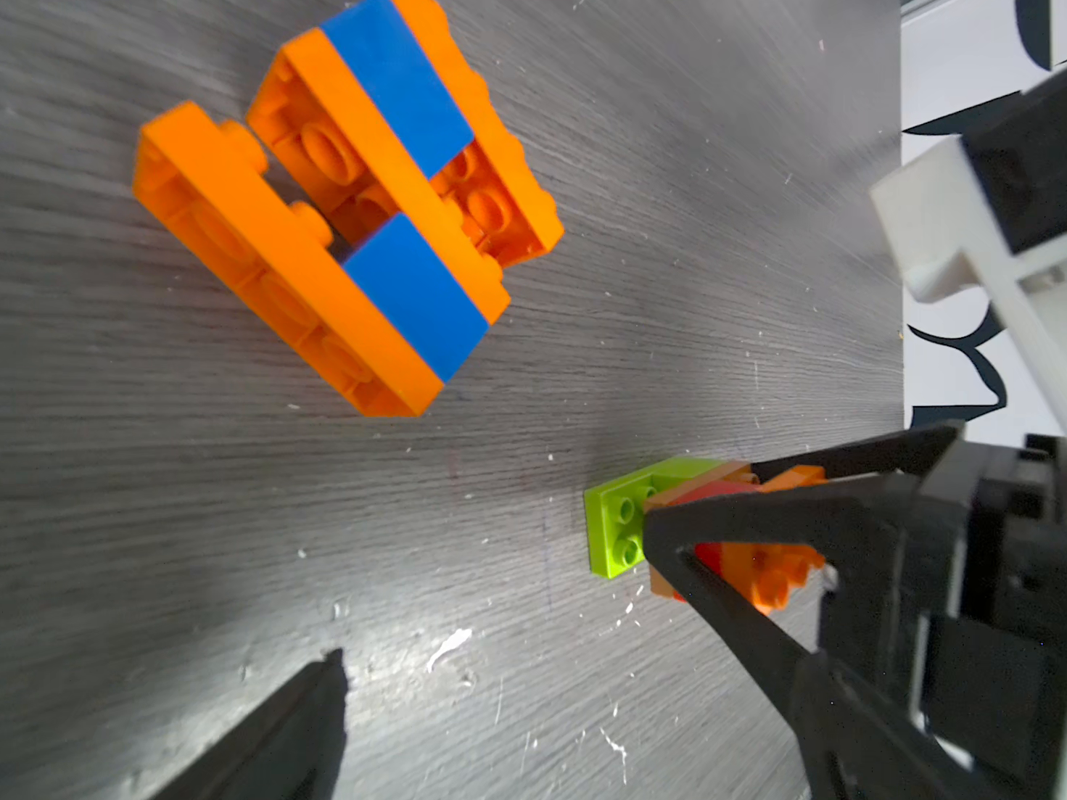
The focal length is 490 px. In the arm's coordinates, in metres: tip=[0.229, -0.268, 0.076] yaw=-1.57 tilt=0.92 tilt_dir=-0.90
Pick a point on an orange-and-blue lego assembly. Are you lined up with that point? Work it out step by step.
Orange-and-blue lego assembly: pixel (373, 115)
Where the gripper would land if it went straight down: (403, 614)
Gap right in the picture: about -0.027 m
Gap up in the picture: about 0.111 m
Picture right, in the arm's axes = (cos(yaw), sin(yaw)) = (cos(-1.57), sin(-1.57)) = (0.001, -1.000)
Picture up, in the arm's axes = (-sin(yaw), cos(yaw)) = (1.000, 0.001)
Move = gap right * picture right + gap up * picture up = -0.027 * (0.001, -1.000) + 0.111 * (1.000, 0.001) = (0.111, 0.027) m
New position = tip + move = (0.229, -0.268) + (0.111, 0.027) = (0.340, -0.241) m
Distance to move = sqrt(0.111^2 + 0.027^2) = 0.114 m
Lined up (within 0.02 m)? 0.114 >= 0.02, so no
